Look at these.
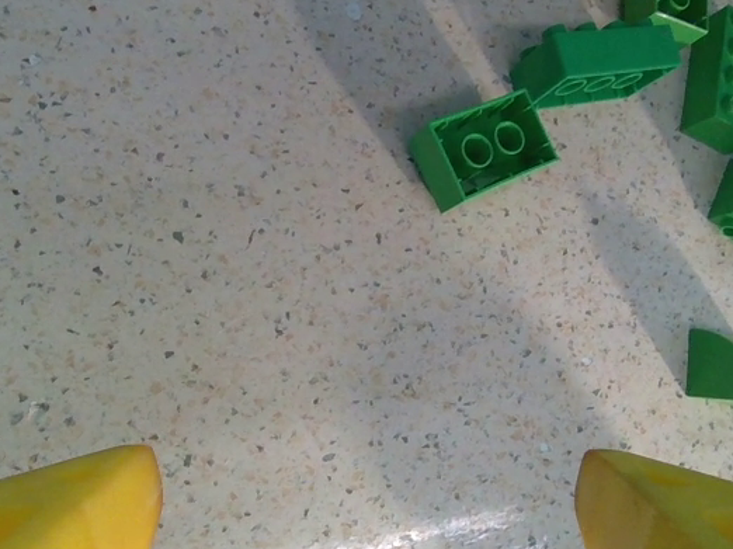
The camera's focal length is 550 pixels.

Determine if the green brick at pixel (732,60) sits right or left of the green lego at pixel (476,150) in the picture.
Right.
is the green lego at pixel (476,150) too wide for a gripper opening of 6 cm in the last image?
Nope.
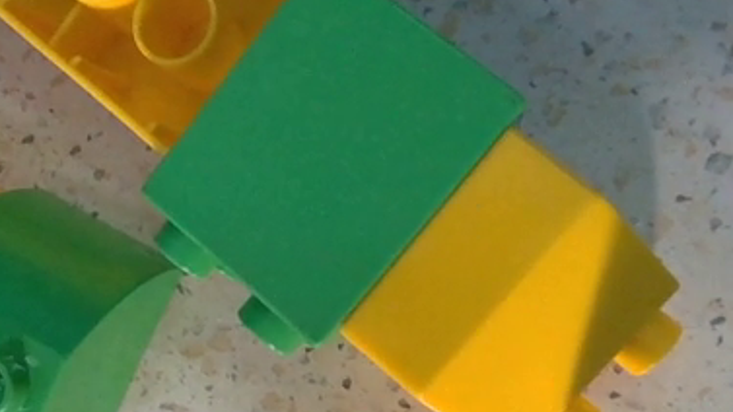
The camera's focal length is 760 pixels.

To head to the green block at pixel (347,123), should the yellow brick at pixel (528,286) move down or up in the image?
Up.
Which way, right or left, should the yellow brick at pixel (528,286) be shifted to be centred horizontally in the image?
Left.
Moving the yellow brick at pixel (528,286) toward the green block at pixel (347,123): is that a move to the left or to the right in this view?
Left.
